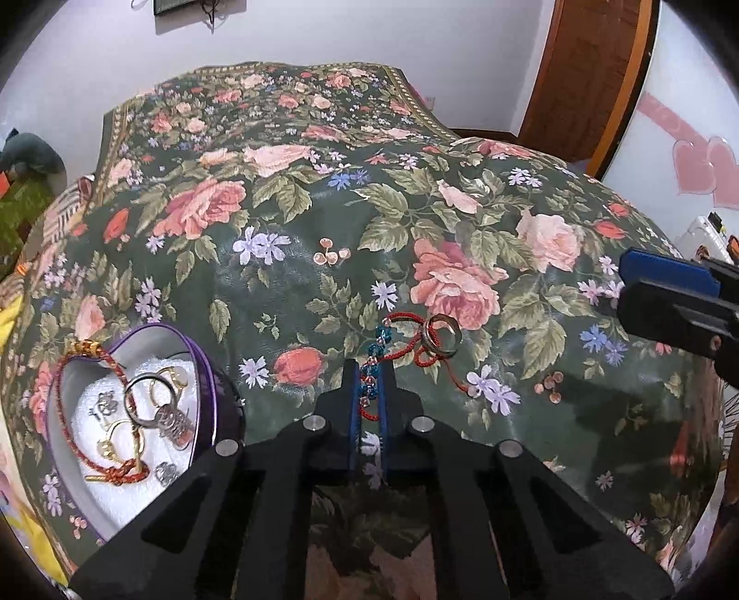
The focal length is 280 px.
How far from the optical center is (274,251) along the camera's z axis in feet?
0.43

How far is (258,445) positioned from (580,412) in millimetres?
134

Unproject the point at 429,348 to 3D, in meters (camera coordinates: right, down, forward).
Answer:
(0.028, 0.025, 0.134)

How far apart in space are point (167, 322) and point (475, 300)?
0.17 meters

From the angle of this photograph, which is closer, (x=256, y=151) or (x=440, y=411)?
(x=440, y=411)

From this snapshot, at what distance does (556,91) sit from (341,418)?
216.6cm

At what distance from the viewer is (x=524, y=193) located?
163 mm

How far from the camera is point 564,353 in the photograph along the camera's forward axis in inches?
4.54

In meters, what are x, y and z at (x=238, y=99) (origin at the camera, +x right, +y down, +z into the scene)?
(-0.277, -0.415, 0.440)

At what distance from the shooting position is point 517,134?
1747 millimetres

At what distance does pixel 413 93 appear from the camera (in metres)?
0.60

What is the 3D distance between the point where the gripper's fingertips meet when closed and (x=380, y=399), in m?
0.04

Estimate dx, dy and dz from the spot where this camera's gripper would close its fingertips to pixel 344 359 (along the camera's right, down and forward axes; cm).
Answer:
(-1.2, -0.6, -0.2)

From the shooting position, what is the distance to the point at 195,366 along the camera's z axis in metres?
0.08

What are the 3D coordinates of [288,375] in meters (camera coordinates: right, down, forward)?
(-0.037, 0.035, 0.121)

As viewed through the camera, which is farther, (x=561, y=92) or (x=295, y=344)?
(x=561, y=92)

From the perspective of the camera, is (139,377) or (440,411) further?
(440,411)

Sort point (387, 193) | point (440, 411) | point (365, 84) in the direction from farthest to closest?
point (365, 84) → point (387, 193) → point (440, 411)

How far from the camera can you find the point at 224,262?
0.13 m

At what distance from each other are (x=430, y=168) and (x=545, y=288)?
0.363ft

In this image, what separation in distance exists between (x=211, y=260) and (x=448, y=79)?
1853 millimetres

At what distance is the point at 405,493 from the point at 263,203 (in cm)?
16.0

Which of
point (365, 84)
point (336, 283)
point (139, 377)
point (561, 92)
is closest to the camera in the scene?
point (139, 377)

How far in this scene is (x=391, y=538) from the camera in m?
0.08

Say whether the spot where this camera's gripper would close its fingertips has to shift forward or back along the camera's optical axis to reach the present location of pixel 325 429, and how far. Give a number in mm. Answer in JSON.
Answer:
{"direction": "back", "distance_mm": 54}

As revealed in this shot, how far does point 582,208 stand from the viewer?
141mm

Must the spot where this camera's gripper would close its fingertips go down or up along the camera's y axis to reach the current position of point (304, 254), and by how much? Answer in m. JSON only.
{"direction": "up", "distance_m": 0.056}
